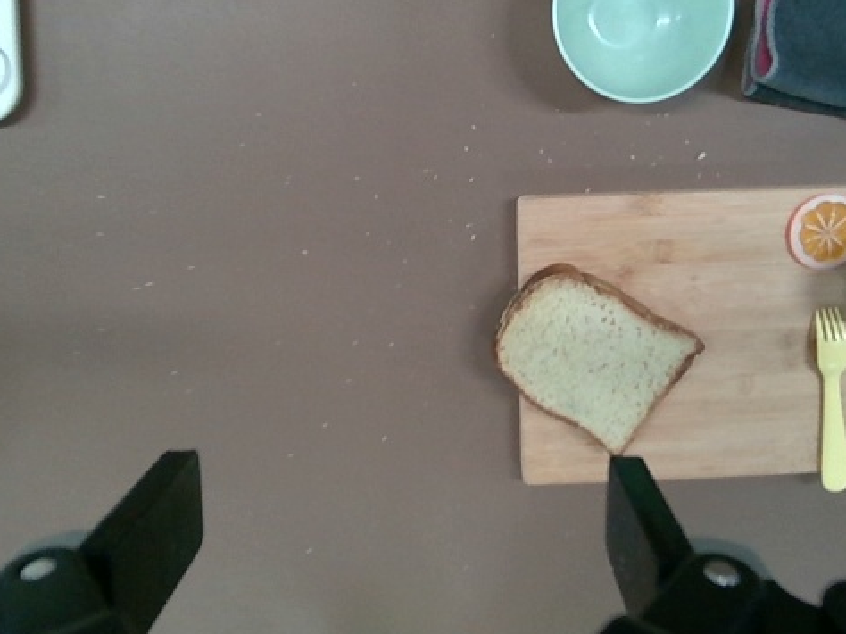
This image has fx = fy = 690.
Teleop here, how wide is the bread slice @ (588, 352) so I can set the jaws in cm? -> Approximately 13.9 cm.
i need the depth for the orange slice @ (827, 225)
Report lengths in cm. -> Approximately 51.8 cm.
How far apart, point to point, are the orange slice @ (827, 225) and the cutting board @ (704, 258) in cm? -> Approximately 9.4 cm.
